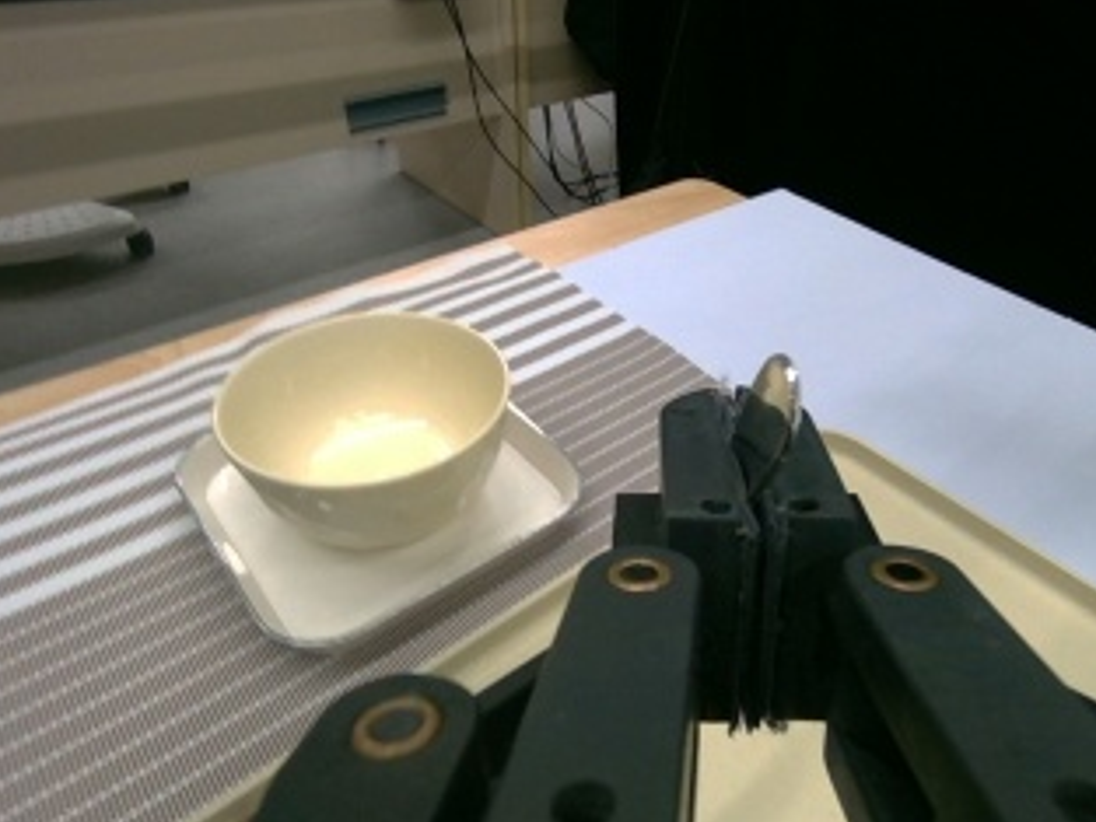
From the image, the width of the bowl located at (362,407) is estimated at 11.4 cm.
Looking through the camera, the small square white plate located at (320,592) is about 31.9 cm away.
